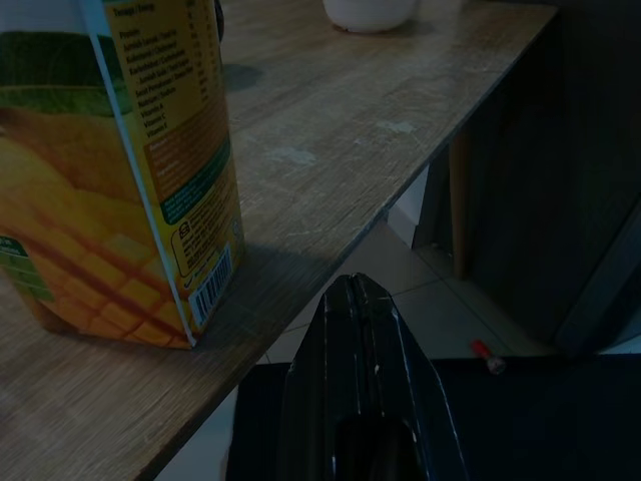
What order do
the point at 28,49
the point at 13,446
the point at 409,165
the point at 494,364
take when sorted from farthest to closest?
1. the point at 494,364
2. the point at 409,165
3. the point at 13,446
4. the point at 28,49

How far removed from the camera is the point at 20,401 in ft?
0.46

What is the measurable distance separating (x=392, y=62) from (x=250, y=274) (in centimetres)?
38.2

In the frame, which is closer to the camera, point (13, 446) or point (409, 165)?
point (13, 446)

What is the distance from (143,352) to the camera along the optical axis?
6.29 inches

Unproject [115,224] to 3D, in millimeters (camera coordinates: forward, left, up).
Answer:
(121, 64, 5)

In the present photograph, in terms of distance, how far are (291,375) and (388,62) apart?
0.47 metres

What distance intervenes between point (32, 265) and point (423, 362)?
13.7 cm

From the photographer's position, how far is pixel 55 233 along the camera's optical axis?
0.12 metres

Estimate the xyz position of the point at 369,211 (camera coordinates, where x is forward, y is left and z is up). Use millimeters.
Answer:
(243, -29, 17)

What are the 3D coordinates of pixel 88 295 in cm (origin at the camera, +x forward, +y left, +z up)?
(14.3, 8.6, -2.0)

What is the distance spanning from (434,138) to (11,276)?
290 millimetres

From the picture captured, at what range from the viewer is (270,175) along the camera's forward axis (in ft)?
0.90

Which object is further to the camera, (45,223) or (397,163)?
(397,163)

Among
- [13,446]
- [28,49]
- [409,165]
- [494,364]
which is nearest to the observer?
[28,49]

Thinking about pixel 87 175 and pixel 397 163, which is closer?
pixel 87 175

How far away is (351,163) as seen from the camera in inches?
11.31

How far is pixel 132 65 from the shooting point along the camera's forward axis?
0.10 m

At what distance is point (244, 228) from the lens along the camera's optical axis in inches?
8.94

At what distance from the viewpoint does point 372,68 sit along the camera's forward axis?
0.46 meters

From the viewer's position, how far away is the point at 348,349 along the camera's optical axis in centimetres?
7.5

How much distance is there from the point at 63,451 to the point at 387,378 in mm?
122

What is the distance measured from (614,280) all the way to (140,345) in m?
0.96
